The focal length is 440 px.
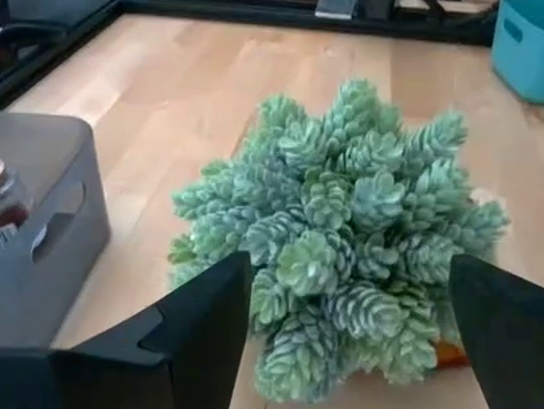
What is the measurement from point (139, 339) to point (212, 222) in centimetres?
11.4

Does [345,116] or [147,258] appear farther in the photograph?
[147,258]

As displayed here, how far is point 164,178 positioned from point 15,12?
297.3 cm

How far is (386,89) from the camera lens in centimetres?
47.8

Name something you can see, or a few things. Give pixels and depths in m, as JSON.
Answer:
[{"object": "succulent plant", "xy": [337, 236], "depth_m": 0.152}]

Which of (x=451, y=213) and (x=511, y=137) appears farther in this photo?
(x=511, y=137)

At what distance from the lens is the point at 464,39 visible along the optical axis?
22.12 inches

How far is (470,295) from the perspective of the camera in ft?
0.297

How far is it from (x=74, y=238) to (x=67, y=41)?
35.6cm

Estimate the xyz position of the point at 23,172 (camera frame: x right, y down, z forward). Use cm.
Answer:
(-16.9, -2.2, 30.6)

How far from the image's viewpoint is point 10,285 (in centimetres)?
22.0

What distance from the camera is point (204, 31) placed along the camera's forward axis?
589mm

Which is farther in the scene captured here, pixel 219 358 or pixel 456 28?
pixel 456 28

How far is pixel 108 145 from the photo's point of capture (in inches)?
15.79

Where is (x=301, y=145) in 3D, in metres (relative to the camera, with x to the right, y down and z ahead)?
(0.012, -0.024, 0.178)

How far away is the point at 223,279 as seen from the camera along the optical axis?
89mm

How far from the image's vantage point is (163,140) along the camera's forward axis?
0.406 metres

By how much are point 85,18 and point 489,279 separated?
0.624 m
